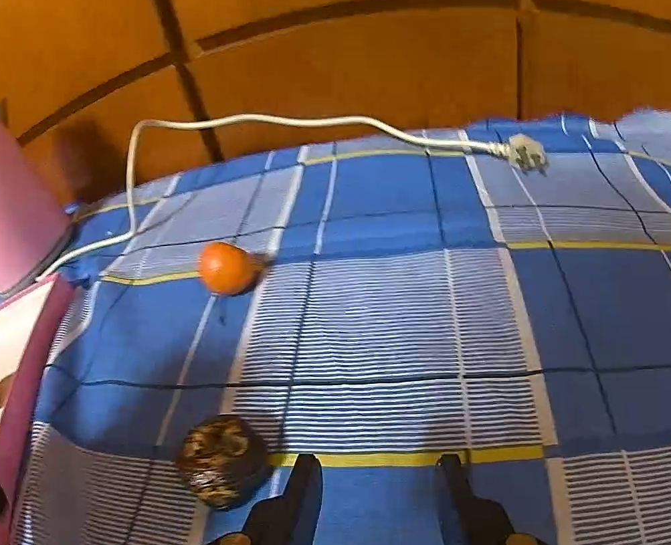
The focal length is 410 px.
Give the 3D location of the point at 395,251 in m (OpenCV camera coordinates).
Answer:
(0.042, -0.015, 0.291)

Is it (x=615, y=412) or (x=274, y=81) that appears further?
(x=274, y=81)

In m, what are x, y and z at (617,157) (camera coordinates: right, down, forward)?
(0.283, -0.136, 0.345)

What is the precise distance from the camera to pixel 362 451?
0.182 metres

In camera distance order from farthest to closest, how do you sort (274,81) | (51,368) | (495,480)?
(274,81) > (51,368) > (495,480)

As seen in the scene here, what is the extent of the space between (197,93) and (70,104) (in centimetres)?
19.9

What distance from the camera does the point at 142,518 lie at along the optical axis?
17.1 centimetres

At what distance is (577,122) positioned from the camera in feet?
1.345

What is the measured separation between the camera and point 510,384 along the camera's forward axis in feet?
0.632

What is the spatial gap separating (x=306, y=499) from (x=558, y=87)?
491mm

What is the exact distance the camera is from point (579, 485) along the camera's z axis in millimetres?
141

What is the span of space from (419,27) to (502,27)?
0.293 feet

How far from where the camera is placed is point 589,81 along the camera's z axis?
38.2 cm

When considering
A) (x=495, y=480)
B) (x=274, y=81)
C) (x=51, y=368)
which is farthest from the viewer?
(x=274, y=81)

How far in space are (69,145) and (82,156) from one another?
30 millimetres

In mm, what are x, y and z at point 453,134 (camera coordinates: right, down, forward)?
(121, -153, 415)

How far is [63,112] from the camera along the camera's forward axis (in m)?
0.465

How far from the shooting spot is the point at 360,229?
319mm

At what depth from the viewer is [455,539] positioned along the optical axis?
75mm

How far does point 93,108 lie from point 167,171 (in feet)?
0.493

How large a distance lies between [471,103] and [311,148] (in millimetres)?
188

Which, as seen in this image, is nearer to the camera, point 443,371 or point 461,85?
point 443,371
